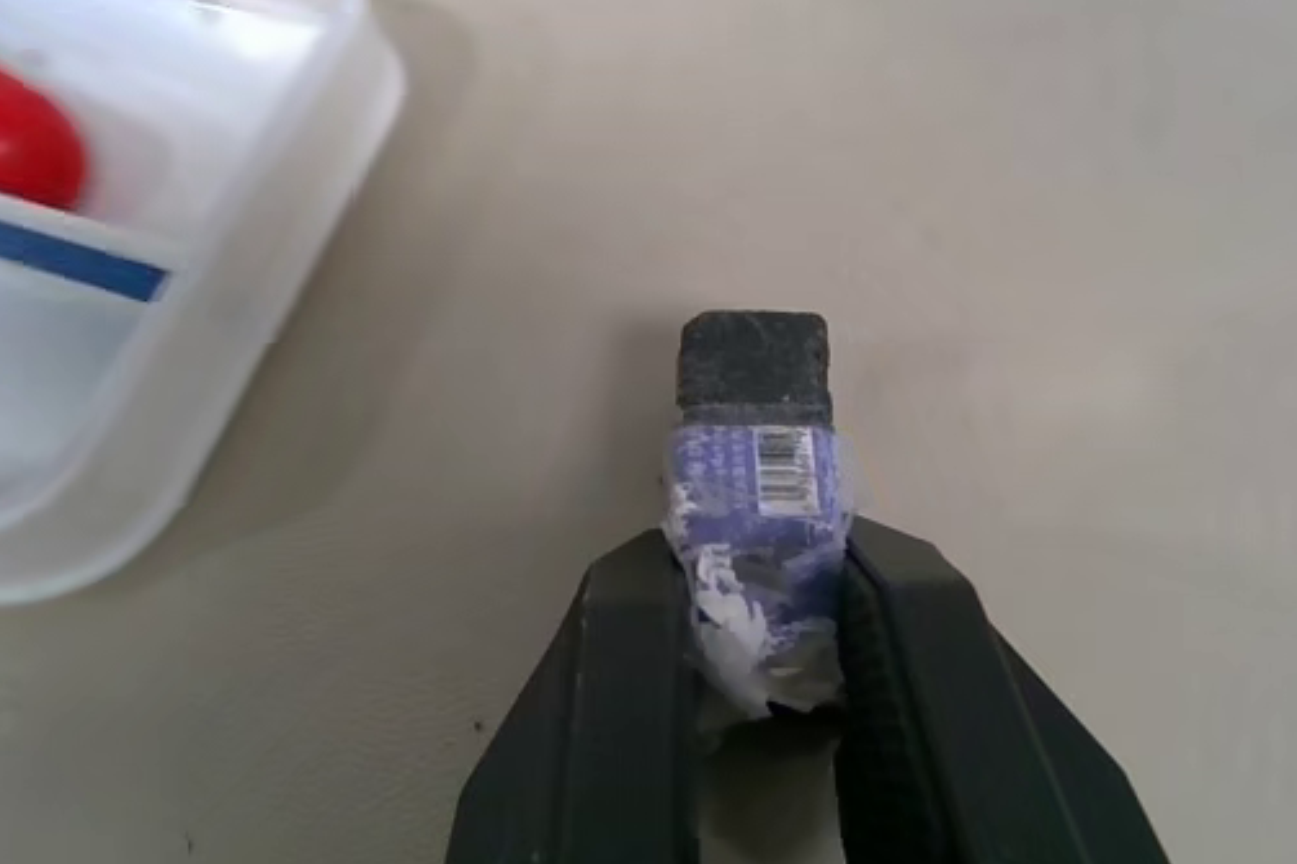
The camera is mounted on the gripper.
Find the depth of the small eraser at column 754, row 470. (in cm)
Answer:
9.0 centimeters, roughly.
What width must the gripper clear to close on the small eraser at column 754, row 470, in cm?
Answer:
It's about 1.6 centimeters across.
